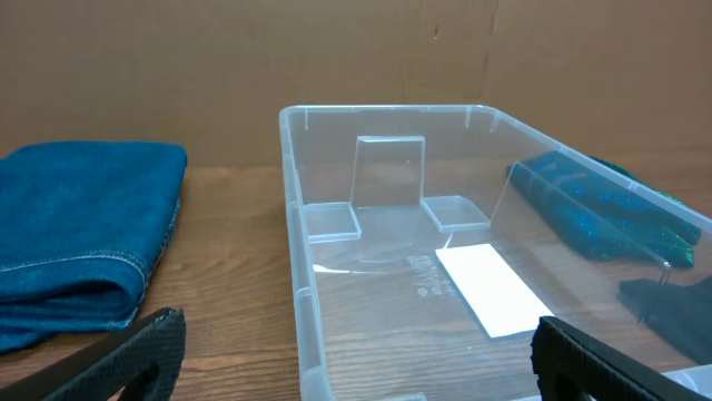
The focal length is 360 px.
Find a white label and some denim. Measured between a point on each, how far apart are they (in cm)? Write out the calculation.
White label: at (507, 307), depth: about 34.0 cm
Denim: at (90, 193), depth: about 38.4 cm
Gap in the image plane: about 44.2 cm
Depth gap = 38.4 - 34.0 = 4.4 cm
Total distance = sqrt(gap in the image plane^2 + depth gap^2) = sqrt(44.2^2 + 4.4^2) = 44.4 cm
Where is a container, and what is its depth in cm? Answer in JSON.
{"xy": [418, 179], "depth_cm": 48.7}
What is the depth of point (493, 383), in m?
0.272
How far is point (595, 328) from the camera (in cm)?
32.5
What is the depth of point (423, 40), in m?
0.569
